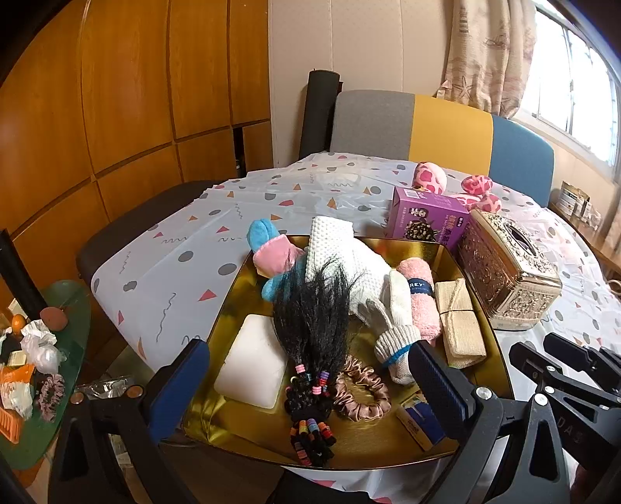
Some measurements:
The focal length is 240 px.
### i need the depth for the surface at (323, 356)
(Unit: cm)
18.2 cm from the camera.

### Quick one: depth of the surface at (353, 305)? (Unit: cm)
25.1 cm.

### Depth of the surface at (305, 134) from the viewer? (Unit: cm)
It's about 114.2 cm away.

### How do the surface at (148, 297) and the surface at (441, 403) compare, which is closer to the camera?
The surface at (441, 403).

